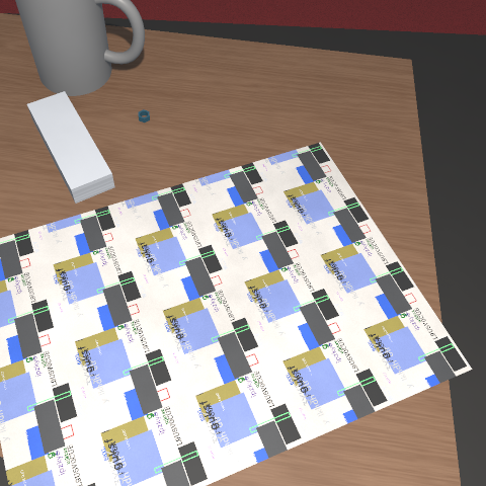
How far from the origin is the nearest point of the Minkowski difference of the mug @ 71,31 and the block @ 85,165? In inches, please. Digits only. 0.5
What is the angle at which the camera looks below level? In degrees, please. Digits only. 59
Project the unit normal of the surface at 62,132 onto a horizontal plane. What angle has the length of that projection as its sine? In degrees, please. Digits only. 0
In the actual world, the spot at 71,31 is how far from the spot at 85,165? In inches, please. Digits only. 4.2
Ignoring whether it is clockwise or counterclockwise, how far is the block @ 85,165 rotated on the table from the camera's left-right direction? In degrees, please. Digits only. 59
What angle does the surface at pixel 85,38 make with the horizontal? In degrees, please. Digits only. 90
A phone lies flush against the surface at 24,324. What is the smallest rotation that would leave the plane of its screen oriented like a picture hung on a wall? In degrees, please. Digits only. 90
